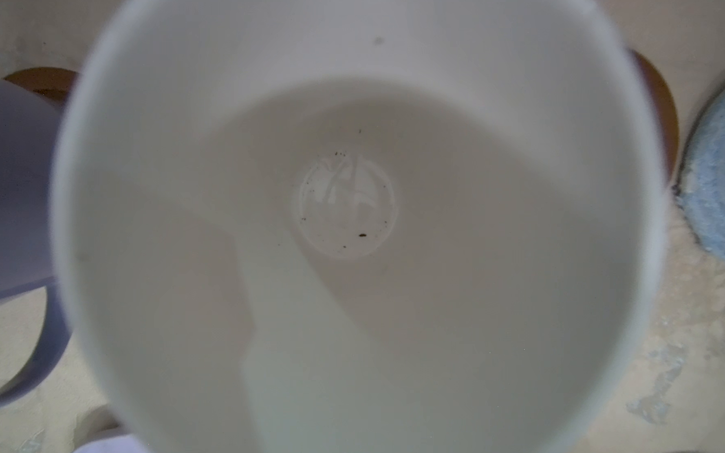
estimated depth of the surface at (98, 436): 166 mm
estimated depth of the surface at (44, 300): 152 mm
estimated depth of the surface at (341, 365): 78 mm
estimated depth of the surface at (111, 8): 131 mm
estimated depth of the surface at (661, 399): 206 mm
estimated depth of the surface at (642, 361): 199 mm
